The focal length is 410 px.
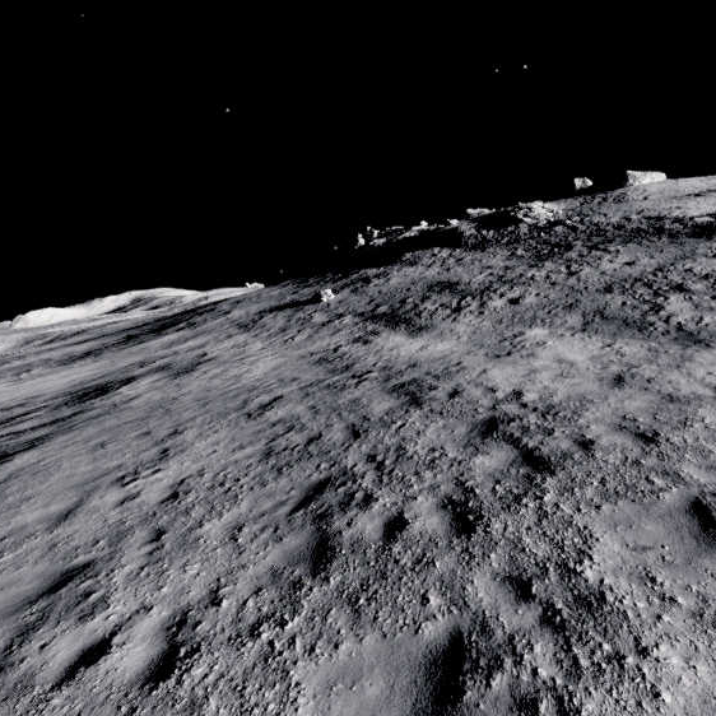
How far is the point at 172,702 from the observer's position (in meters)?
4.02

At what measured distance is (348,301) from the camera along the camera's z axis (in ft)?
111

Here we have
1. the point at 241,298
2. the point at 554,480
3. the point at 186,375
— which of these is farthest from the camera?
the point at 241,298

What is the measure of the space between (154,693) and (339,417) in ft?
23.9

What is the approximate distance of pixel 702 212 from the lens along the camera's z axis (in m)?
33.7

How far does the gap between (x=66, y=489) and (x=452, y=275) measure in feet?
98.1

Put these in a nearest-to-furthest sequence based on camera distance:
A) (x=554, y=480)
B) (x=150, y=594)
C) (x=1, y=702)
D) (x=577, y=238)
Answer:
(x=1, y=702), (x=150, y=594), (x=554, y=480), (x=577, y=238)

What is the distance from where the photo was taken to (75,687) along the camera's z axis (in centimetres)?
435

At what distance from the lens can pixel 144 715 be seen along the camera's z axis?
3.93 metres

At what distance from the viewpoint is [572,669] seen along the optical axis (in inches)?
147

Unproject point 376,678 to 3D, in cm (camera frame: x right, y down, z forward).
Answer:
(18, 320, 397)

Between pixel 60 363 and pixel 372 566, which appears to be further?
pixel 60 363

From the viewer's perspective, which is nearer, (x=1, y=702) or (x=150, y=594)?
(x=1, y=702)

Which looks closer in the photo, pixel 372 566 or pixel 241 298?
pixel 372 566

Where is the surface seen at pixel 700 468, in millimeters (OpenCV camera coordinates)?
(5410, 1749, 6385)

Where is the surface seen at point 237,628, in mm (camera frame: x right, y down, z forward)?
(-1453, 3270, 4829)

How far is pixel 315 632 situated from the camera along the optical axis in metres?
4.61

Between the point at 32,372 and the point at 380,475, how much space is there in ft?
110

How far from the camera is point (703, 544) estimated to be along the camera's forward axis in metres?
4.94

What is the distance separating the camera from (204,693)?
4067mm

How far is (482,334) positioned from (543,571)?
1404cm

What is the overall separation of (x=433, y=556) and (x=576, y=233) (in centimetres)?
4042

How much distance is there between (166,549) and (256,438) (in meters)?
4.18
